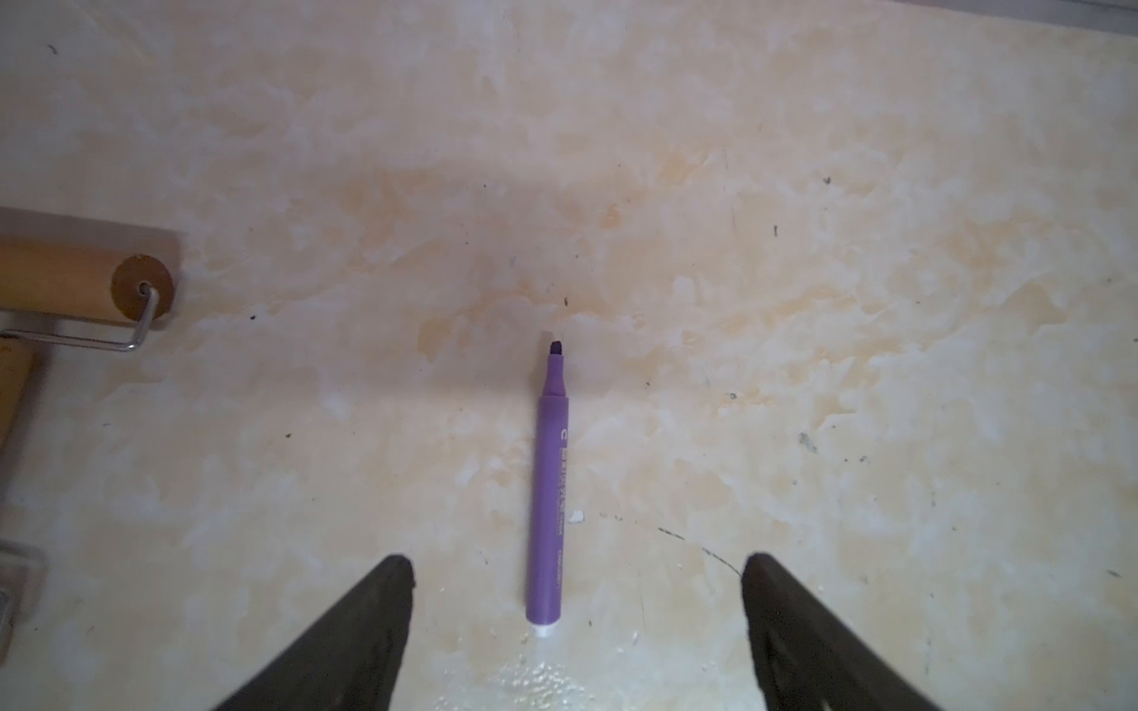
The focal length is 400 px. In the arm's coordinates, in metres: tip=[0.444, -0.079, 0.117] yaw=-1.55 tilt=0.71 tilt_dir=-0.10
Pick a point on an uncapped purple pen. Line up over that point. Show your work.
Uncapped purple pen: at (546, 492)
Spot straight below the gripper: (556, 519)
Offset right in the image ≈ -0.005 m
Offset up in the image ≈ 0.011 m
Image right, in the arm's axes = (cos(yaw), sin(yaw)) = (cos(-1.55), sin(-1.55)) = (0.021, -1.000)
Image up, in the arm's axes = (-sin(yaw), cos(yaw)) = (1.000, 0.021)
Move = offset right * image right + offset up * image up = -0.005 * (0.021, -1.000) + 0.011 * (1.000, 0.021) = (0.011, 0.005) m
Goal = tip + move = (0.444, -0.079) + (0.011, 0.005) = (0.455, -0.074) m
Length of the move = sqrt(0.011^2 + 0.005^2) = 0.012 m
Lined up before the move (within 0.02 m)? 0.012 < 0.02, so yes
